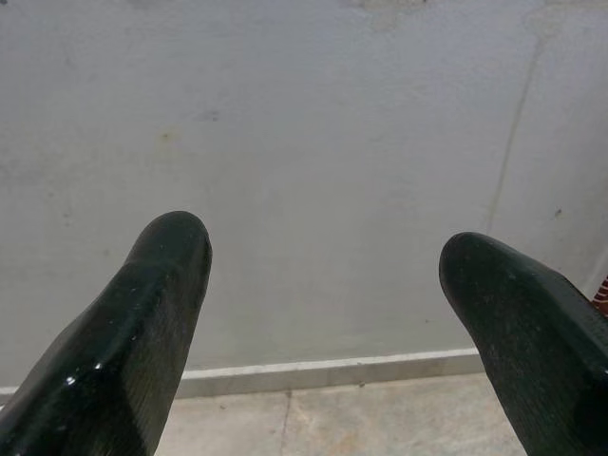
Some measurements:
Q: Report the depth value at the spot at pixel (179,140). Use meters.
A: 0.550 meters
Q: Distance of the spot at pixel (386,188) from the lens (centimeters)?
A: 62.7 centimeters
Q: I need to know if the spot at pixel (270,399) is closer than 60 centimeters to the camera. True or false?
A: false
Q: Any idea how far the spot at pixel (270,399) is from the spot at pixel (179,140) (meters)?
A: 0.637 meters
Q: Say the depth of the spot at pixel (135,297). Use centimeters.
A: 6.4 centimeters
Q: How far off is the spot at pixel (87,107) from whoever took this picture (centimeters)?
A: 51.1 centimeters
